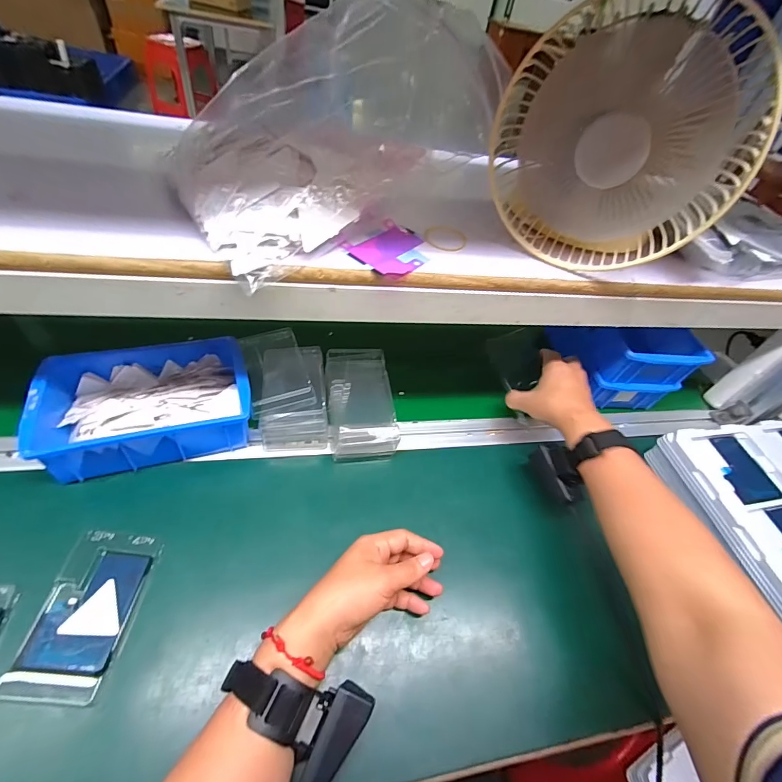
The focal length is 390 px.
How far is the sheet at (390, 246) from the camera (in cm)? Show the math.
Edge pixels: (343, 244), (426, 261)
Physical size ≈ 7.9 cm
Size in pixels = √((426 − 343)² + (261 − 244)²) = 85 px
Distance = focal length × physical size / size in pixels = 390 × 7.9 / 85 = 36.2 cm
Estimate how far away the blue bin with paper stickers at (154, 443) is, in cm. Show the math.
Edge pixels: (18, 426), (250, 399)
Physical size ≈ 26.8 cm
Size in pixels = √((250 − 18)² + (426 − 399)²) = 234 px
Distance = focal length × physical size / size in pixels = 390 × 26.8 / 234 = 44.7 cm
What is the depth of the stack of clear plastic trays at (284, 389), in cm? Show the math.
Edge pixels: (277, 330), (299, 448)
Physical size ≈ 15.1 cm
Size in pixels = √((299 − 277)² + (448 − 330)²) = 120 px
Distance = focal length × physical size / size in pixels = 390 × 15.1 / 120 = 49.1 cm
